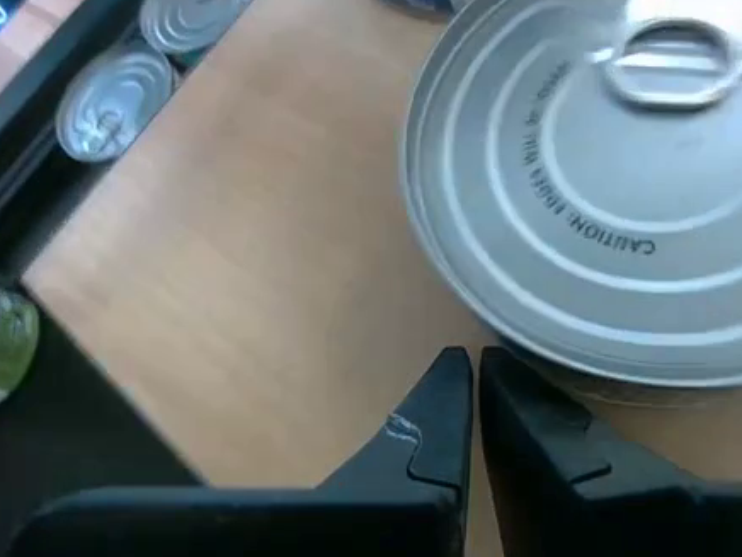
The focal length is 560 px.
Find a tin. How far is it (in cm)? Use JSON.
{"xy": [121, 87], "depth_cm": 35.0}
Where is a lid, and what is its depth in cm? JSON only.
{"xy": [690, 167], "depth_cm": 9.4}
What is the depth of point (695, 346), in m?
0.085
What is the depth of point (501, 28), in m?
0.109
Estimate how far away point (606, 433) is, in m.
0.070
